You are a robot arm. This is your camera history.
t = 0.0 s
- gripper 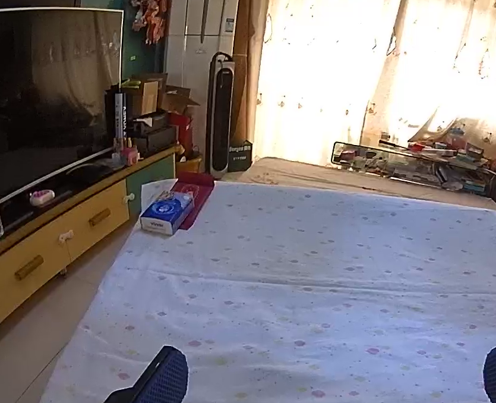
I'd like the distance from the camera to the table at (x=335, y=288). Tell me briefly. Its depth is about 1.3 ft.
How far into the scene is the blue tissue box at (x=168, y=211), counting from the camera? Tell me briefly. 1.7 ft or so.
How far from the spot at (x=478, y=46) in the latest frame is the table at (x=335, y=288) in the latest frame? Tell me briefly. Straight line: 9.2 ft.
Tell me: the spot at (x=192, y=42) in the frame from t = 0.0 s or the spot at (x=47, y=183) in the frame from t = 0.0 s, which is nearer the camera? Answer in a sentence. That's the spot at (x=47, y=183) in the frame from t = 0.0 s.
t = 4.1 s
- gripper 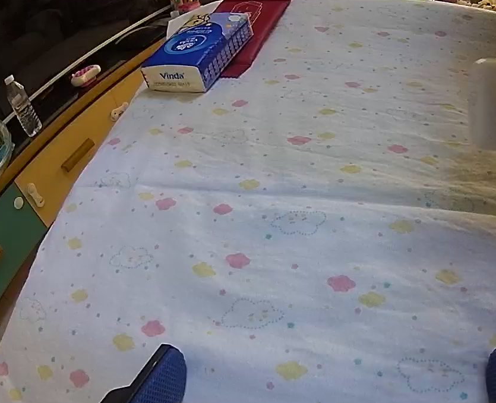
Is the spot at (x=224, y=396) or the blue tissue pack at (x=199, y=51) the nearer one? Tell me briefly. The closer one is the spot at (x=224, y=396).
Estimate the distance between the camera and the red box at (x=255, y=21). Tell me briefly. It's about 0.9 ft away.
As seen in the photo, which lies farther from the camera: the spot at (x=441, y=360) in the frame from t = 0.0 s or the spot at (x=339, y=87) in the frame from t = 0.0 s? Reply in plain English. The spot at (x=339, y=87) in the frame from t = 0.0 s, by depth.
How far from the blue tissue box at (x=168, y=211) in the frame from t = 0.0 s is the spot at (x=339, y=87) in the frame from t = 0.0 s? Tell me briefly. Close to 8.6 ft.
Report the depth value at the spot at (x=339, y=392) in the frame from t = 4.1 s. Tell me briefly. I'd estimate 0.3 ft.
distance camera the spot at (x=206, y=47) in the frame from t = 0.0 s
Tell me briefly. Estimated at 8.3 ft.
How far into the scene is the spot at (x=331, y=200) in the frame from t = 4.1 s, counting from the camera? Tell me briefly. The depth is 0.5 ft.
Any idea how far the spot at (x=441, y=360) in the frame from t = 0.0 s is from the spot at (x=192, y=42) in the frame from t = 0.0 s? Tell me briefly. 8.7 ft
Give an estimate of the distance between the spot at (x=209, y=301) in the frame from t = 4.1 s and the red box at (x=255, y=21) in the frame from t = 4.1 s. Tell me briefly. ~0.8 ft
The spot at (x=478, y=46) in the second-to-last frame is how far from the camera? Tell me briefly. Roughly 7.4 ft.
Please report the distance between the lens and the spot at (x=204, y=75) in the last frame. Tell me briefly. Maybe 0.7 ft.
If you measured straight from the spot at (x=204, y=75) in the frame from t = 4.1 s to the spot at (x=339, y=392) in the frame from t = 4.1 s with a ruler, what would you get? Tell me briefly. I get 0.7 ft.
